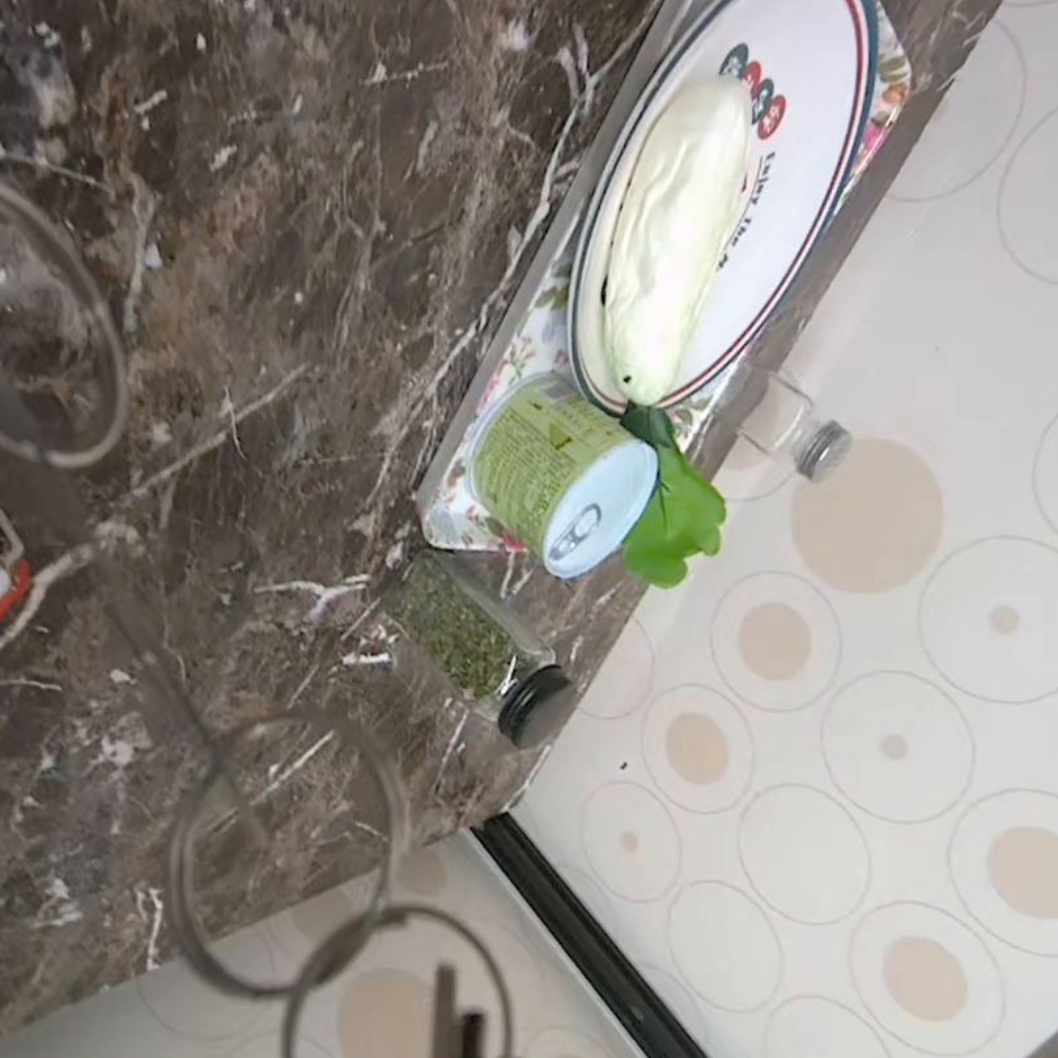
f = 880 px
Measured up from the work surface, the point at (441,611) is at 0.033m.
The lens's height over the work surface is 0.258m.
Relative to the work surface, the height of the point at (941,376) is 0.079m.
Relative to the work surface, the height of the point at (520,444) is 0.028m.
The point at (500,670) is 0.079m above the work surface.
